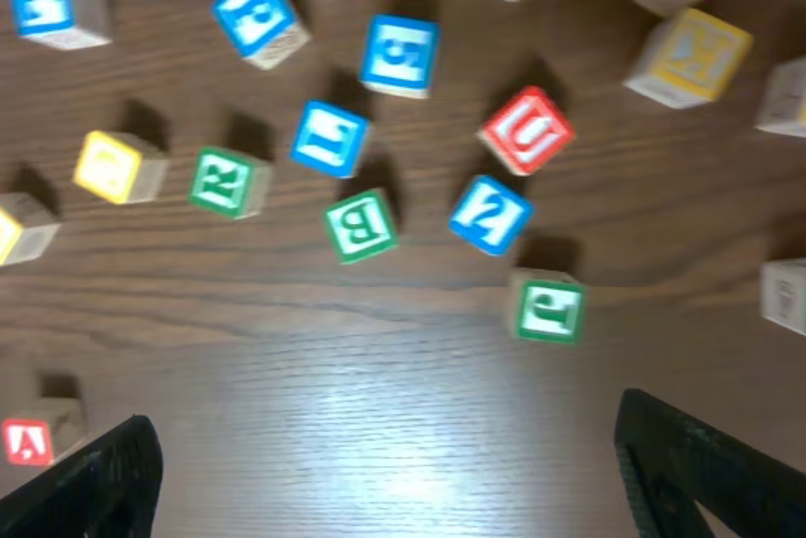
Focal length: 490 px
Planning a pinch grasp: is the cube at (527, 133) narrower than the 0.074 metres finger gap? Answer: yes
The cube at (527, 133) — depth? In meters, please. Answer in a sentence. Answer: Along the camera's viewing axis, the cube at (527, 133) is 0.223 metres out.
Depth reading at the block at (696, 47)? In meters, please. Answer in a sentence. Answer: In this image, the depth of the block at (696, 47) is roughly 0.207 metres.
